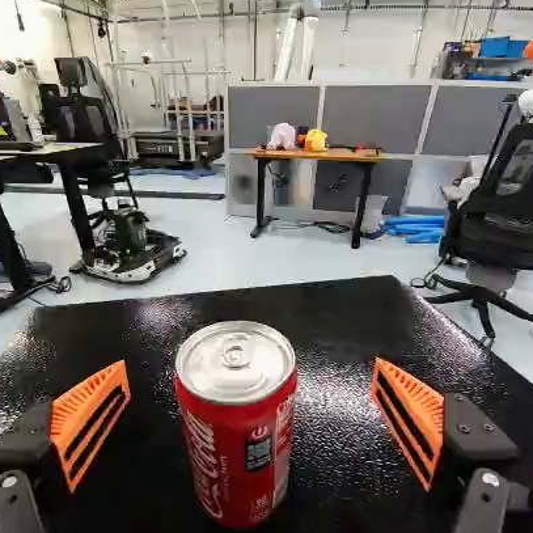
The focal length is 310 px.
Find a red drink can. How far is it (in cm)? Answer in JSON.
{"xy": [238, 424], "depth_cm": 12.9}
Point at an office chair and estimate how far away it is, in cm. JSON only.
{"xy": [523, 189], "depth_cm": 131.7}
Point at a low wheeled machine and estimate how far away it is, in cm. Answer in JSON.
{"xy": [127, 245], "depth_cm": 210.6}
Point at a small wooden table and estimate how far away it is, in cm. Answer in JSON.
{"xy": [320, 153], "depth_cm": 231.3}
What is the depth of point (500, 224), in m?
1.483
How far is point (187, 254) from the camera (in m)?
2.481
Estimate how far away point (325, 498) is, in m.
0.192
